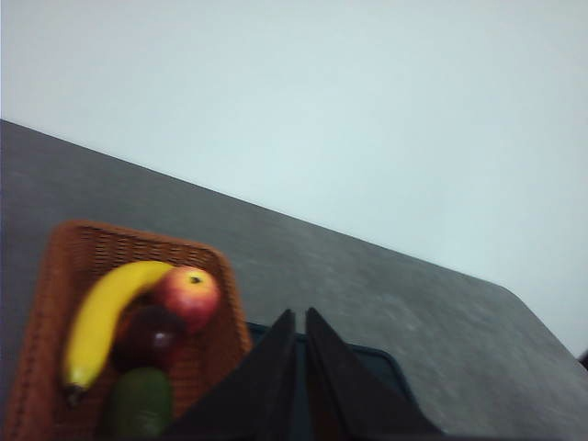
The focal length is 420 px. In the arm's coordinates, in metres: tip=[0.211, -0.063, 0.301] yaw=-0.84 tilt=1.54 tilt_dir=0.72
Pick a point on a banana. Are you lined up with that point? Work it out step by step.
Banana: pixel (103, 317)
Going straight down, the gripper lands: below the image
Offset right in the image ~ -0.098 m
Offset up in the image ~ 0.225 m
Image right, in the arm's axes = (cos(yaw), sin(yaw)) = (cos(-0.84), sin(-0.84)) = (0.667, -0.745)
Image up, in the arm's axes = (-sin(yaw), cos(yaw)) = (0.745, 0.667)
Move = offset right * image right + offset up * image up = -0.098 * (0.667, -0.745) + 0.225 * (0.745, 0.667) = (0.102, 0.223) m
Goal = tip + move = (0.211, -0.063) + (0.102, 0.223) = (0.313, 0.160) m
Length of the move = sqrt(0.102**2 + 0.223**2) = 0.245 m
Lined up (within 0.02 m)? 0.245 >= 0.02, so no
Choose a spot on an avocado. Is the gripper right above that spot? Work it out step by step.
Avocado: pixel (140, 402)
Going straight down, the gripper lands: below the image
Offset right in the image ~ -0.034 m
Offset up in the image ~ 0.142 m
Image right, in the arm's axes = (cos(yaw), sin(yaw)) = (cos(-0.84), sin(-0.84)) = (0.667, -0.745)
Image up, in the arm's axes = (-sin(yaw), cos(yaw)) = (0.745, 0.667)
Move = offset right * image right + offset up * image up = -0.034 * (0.667, -0.745) + 0.142 * (0.745, 0.667) = (0.083, 0.120) m
Goal = tip + move = (0.211, -0.063) + (0.083, 0.120) = (0.294, 0.057) m
Length of the move = sqrt(0.083**2 + 0.120**2) = 0.146 m
Lined up (within 0.02 m)? 0.146 >= 0.02, so no
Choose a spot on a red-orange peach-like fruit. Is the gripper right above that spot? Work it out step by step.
Red-orange peach-like fruit: pixel (190, 297)
Going straight down, the gripper lands: below the image
Offset right in the image ~ -0.032 m
Offset up in the image ~ 0.269 m
Image right, in the arm's axes = (cos(yaw), sin(yaw)) = (cos(-0.84), sin(-0.84)) = (0.667, -0.745)
Image up, in the arm's axes = (-sin(yaw), cos(yaw)) = (0.745, 0.667)
Move = offset right * image right + offset up * image up = -0.032 * (0.667, -0.745) + 0.269 * (0.745, 0.667) = (0.179, 0.203) m
Goal = tip + move = (0.211, -0.063) + (0.179, 0.203) = (0.390, 0.140) m
Length of the move = sqrt(0.179**2 + 0.203**2) = 0.271 m
Lined up (within 0.02 m)? 0.271 >= 0.02, so no
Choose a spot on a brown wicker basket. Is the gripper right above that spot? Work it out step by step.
Brown wicker basket: pixel (56, 276)
Going straight down, the gripper lands: below the image
Offset right in the image ~ -0.153 m
Offset up in the image ~ 0.240 m
Image right, in the arm's axes = (cos(yaw), sin(yaw)) = (cos(-0.84), sin(-0.84)) = (0.667, -0.745)
Image up, in the arm's axes = (-sin(yaw), cos(yaw)) = (0.745, 0.667)
Move = offset right * image right + offset up * image up = -0.153 * (0.667, -0.745) + 0.240 * (0.745, 0.667) = (0.077, 0.274) m
Goal = tip + move = (0.211, -0.063) + (0.077, 0.274) = (0.288, 0.211) m
Length of the move = sqrt(0.077**2 + 0.274**2) = 0.285 m
Lined up (within 0.02 m)? 0.285 >= 0.02, so no
